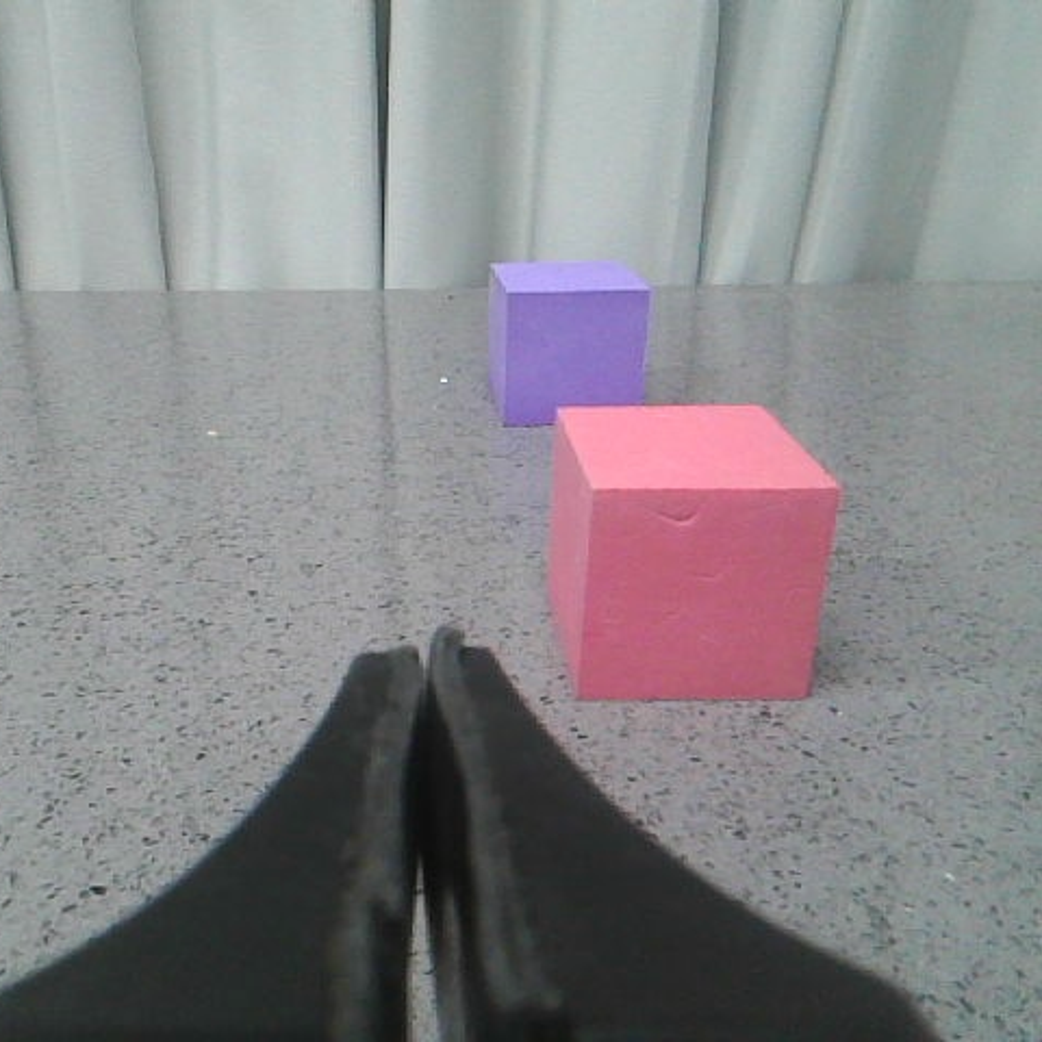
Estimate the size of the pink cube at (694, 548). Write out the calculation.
True span: about 8.0 cm
Endpoints: (694, 407), (694, 697)
Span in pixels = 697 - 407 = 290 px
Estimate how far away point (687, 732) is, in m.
0.261
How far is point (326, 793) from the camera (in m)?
0.085
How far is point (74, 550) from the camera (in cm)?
35.5
